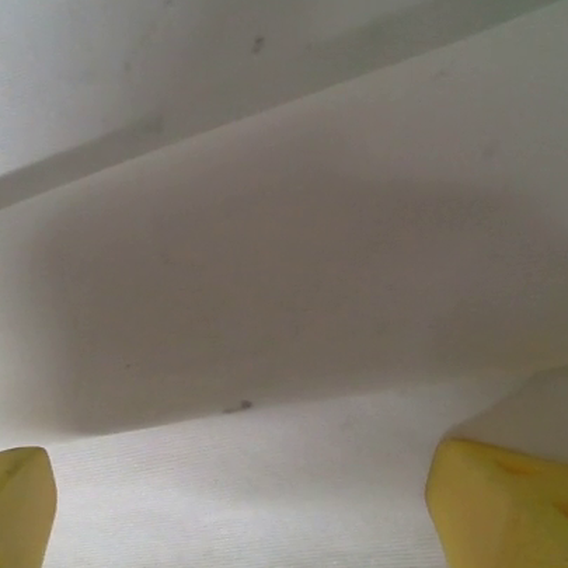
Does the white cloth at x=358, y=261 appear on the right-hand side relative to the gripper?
yes
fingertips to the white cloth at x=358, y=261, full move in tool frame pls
right by 0.019 meters; up by 0.033 meters; forward by 0.014 meters
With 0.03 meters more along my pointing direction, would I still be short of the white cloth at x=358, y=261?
no
